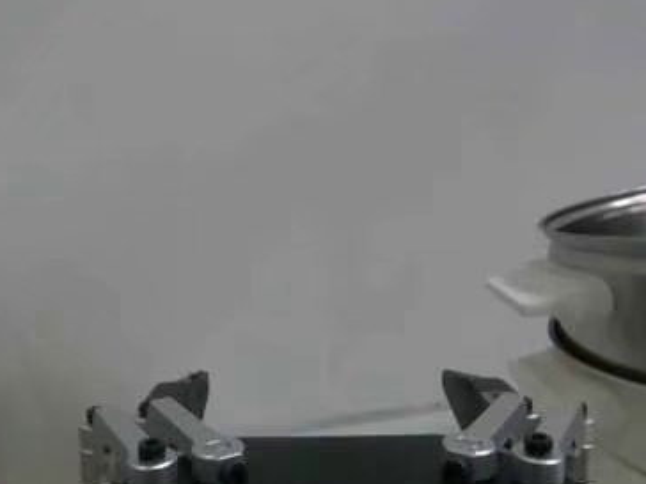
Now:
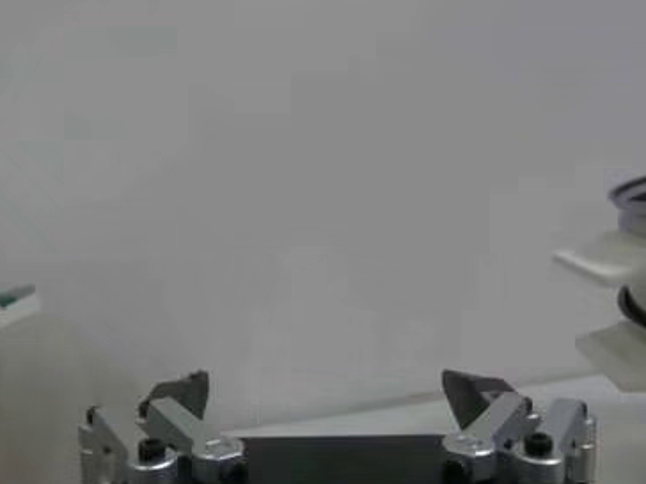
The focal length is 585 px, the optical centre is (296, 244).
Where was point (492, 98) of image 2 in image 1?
[443, 118]
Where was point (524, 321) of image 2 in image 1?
[474, 339]
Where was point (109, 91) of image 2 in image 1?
[61, 103]
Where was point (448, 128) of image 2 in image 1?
[399, 147]
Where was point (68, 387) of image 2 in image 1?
[16, 403]
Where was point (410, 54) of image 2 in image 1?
[363, 73]
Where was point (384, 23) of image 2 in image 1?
[337, 43]
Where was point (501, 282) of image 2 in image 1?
[451, 300]
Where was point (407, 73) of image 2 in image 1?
[360, 92]
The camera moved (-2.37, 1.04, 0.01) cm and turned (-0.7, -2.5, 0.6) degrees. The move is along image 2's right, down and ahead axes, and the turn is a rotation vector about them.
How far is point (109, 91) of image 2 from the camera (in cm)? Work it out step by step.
Match in image 1: (61, 103)
Lens distortion: small
With the camera's turn undone = (61, 103) rotated by (0.7, 2.5, -0.6) degrees = (88, 100)
Parallax in x = 88 − 109 = -21 px
Pixels from centre = 88 − 296 = -208 px
Depth = (focal length × move right − pixels from centre × move ahead) ÷ parallax = (585 × (-2.37) − (-208) × 0.01) ÷ (-21) = (-1386.45 − (-2.08)) ÷ (-21) = -1384.37 ÷ (-21) = 65.9 cm
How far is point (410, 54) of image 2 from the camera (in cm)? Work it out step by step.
Match in image 1: (363, 73)
Lens distortion: small
With the camera's turn undone = (363, 73) rotated by (0.7, 2.5, -0.6) degrees = (387, 63)
Parallax in x = 387 − 410 = -23 px
Pixels from centre = 387 − 296 = 91 px
Depth = (focal length × move right − pixels from centre × move ahead) ÷ parallax = (585 × (-2.37) − 91 × 0.01) ÷ (-23) = (-1386.45 − 0.91) ÷ (-23) = -1387.36 ÷ (-23) = 60.3 cm
